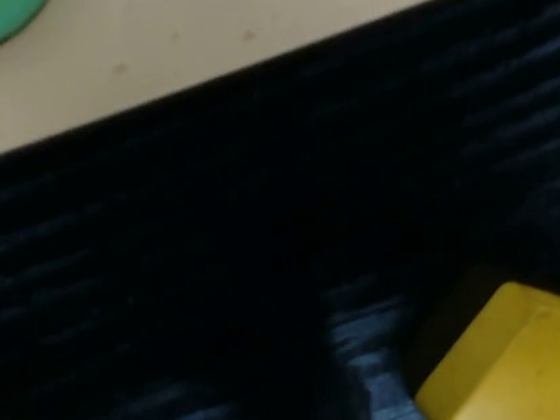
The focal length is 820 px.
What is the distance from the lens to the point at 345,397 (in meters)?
0.103

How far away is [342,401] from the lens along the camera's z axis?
10.2 centimetres

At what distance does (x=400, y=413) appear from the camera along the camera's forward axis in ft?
0.427

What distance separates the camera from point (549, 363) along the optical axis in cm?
11.2
